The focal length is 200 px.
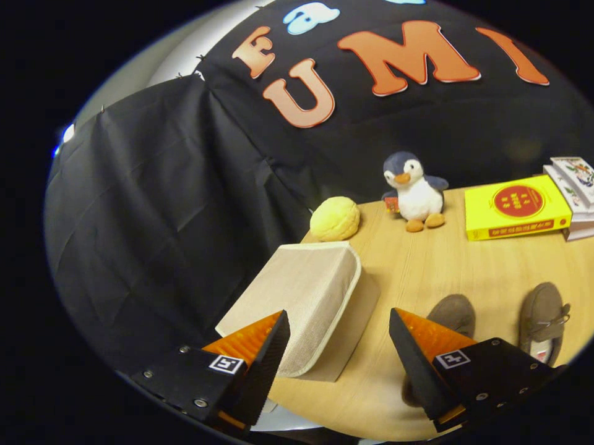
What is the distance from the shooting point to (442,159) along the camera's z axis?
513mm

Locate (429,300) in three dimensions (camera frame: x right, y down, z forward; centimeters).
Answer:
(24.5, 17.2, 30.0)

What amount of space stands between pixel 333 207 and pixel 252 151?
67.8cm

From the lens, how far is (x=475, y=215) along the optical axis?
32.8 cm

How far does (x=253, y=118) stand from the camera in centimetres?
92.4

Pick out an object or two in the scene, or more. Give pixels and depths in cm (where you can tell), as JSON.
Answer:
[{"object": "red disc", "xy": [515, 207]}, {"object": "beige fabric storage box", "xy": [301, 303], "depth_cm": 27.5}, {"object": "plush penguin", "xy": [416, 191], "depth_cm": 43.3}, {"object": "wooden table", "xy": [431, 259], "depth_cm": 37.1}, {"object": "yellow bun-shaped toy", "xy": [335, 218], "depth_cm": 58.5}]

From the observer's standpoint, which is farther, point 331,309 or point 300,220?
point 300,220

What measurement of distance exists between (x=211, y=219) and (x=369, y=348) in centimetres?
90.2

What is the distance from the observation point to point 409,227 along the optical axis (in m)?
0.48

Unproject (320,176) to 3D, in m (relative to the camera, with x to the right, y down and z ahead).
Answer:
(0.109, -0.257, 0.957)

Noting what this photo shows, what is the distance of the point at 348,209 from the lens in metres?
0.59

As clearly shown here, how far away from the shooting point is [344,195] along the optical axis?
0.95m

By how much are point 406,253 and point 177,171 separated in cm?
105.9

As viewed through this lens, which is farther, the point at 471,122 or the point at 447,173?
the point at 447,173

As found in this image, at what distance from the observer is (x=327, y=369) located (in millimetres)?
250

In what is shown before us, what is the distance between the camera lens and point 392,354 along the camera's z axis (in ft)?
0.83

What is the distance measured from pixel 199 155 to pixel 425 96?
3.366 ft

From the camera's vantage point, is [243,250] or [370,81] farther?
[243,250]
